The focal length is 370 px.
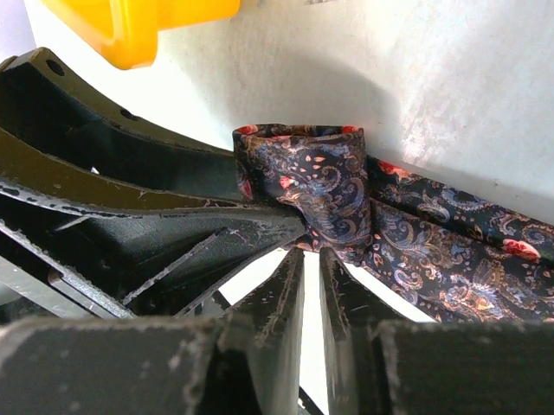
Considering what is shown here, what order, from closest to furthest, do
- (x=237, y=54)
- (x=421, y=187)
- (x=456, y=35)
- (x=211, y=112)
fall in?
(x=456, y=35) → (x=421, y=187) → (x=237, y=54) → (x=211, y=112)

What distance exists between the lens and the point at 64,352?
0.034 meters

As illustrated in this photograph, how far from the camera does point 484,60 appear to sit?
106mm

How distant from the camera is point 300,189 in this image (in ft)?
0.481

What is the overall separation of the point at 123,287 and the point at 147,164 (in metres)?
0.056

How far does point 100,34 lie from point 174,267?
0.313 feet

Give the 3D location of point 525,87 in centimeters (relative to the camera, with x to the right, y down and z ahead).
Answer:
(7.2, -3.5, 10.0)

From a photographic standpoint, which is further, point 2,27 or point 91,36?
point 2,27

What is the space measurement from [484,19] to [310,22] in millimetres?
69

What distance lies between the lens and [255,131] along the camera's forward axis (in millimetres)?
168

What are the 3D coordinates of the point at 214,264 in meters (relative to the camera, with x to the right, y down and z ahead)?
(-0.027, 0.025, 0.165)

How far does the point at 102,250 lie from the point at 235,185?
6.7 centimetres

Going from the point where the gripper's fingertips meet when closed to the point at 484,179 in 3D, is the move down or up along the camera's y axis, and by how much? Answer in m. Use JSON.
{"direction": "up", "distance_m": 0.028}

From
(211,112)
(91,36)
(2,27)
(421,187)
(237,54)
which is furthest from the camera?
(2,27)

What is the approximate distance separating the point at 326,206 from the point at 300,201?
0.037ft

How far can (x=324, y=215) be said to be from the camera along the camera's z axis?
0.148 metres

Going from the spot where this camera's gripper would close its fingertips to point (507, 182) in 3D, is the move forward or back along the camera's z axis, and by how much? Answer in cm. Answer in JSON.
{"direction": "back", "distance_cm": 3.4}

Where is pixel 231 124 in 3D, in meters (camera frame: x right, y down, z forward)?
(-0.026, -0.048, 0.219)

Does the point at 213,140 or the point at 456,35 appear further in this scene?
the point at 213,140

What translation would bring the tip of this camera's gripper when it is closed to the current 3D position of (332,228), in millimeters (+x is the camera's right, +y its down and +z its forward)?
(9, -10, 1)

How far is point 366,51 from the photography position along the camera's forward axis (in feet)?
0.442

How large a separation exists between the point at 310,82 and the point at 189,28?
9.3 centimetres

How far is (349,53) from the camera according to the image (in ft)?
0.461

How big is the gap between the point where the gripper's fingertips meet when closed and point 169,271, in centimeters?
6.0

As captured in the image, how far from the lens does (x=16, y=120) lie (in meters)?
0.146

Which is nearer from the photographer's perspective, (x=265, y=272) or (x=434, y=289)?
(x=265, y=272)

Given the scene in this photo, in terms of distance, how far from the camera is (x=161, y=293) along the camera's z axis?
0.549ft
